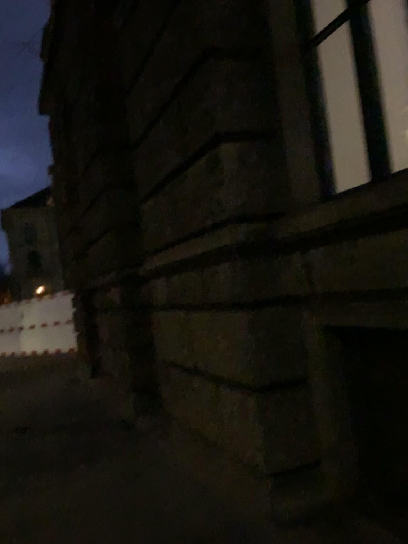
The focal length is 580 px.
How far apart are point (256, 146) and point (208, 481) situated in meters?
2.44

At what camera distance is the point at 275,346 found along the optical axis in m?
3.43

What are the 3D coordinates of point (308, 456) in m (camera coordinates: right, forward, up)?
(0.63, 3.50, -1.12)

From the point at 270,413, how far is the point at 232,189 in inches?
54.3

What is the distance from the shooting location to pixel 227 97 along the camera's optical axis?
11.3 feet

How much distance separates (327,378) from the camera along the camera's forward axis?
11.2 feet

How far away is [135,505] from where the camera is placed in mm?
4116

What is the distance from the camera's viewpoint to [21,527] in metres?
3.96

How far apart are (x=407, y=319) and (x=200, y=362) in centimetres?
192

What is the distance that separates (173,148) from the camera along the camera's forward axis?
4295 mm

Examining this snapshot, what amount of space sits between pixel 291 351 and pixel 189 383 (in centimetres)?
134

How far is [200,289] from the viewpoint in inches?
158

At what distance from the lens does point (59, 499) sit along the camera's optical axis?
4.41 m

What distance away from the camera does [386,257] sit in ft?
8.51

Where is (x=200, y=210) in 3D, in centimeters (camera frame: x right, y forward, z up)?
(-3, 396, 42)

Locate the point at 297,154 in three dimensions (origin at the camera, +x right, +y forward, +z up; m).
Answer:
(0.57, 3.56, 0.73)
